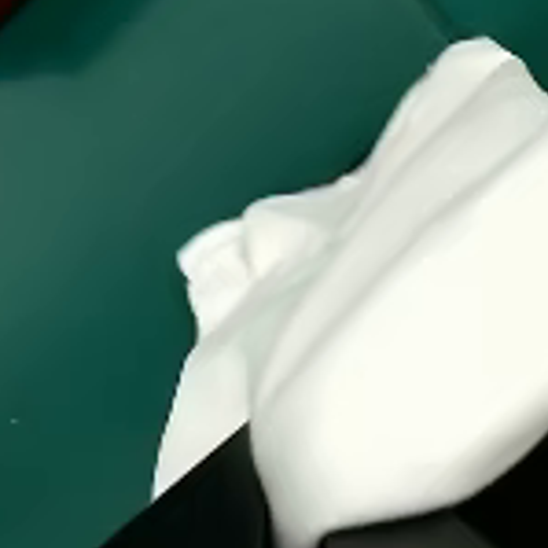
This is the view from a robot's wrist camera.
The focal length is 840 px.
<question>From this vantage point, how far off is point (23, 340)?
[A] 20 in [B] 74 in [C] 39 in [D] 11 in</question>
<answer>A</answer>
<question>Range to point (380, 542)?
[A] 4 in [B] 7 in [C] 10 in</question>
<answer>A</answer>
<question>At what distance from the camera does point (468, 542) appear?
[A] 4 in [B] 3 in [C] 10 in [D] 7 in</question>
<answer>A</answer>
<question>Where along the depth axis is point (38, 373), counting from the camera?
[A] 20 in [B] 10 in</question>
<answer>A</answer>
<question>Range to point (20, 292)?
[A] 12 in [B] 21 in</question>
<answer>B</answer>
<question>Now find how far point (380, 542) is from point (20, 292).
[A] 2 in [B] 9 in [C] 5 in [D] 18 in</question>
<answer>D</answer>
